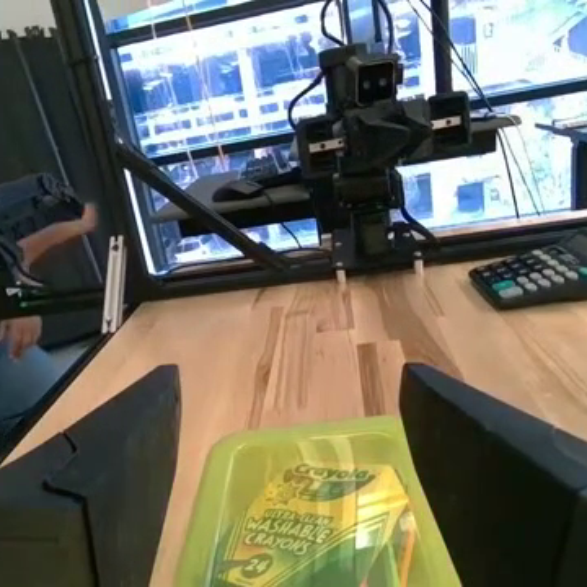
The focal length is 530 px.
Input: the move, not forward, that aims the claw at the yellow crayon box at 323,501? Tell me briefly.
Output: Move 0.039 metres right and 0.189 metres down to align with the yellow crayon box at 323,501.
Input: How far must the jaws travel forward to reach the level of the yellow crayon box at 323,501? Tell me briefly.
Output: 0.178 metres.
